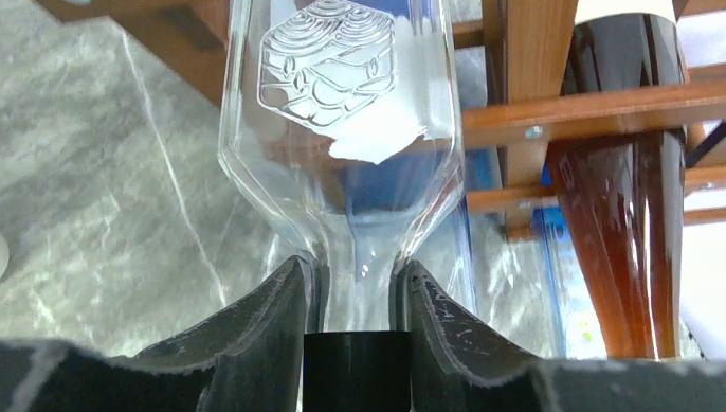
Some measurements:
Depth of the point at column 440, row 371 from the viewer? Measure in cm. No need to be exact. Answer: It's roughly 7 centimeters from the lens.
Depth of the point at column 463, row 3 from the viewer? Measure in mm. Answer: 441 millimeters or so.
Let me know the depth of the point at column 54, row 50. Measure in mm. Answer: The camera is 243 millimeters from the point at column 54, row 50.
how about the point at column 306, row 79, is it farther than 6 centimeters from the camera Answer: yes
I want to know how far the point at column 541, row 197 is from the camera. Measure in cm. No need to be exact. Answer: Looks like 27 centimeters.
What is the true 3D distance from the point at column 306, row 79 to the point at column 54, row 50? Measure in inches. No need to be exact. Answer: Straight line: 8 inches.
